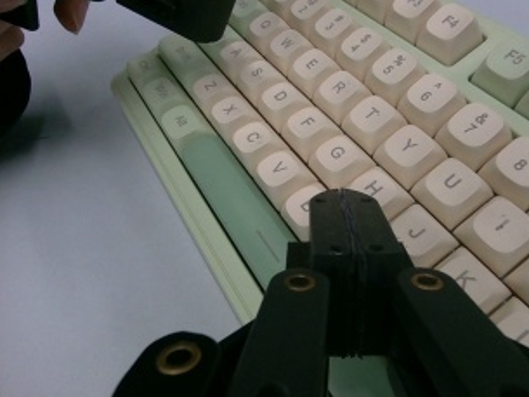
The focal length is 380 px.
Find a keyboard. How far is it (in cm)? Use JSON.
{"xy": [365, 89], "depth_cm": 14.1}
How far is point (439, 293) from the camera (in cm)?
6.2
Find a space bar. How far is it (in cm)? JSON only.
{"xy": [252, 222], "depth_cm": 12.6}
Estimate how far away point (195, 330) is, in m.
0.140
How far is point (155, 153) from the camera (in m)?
0.160
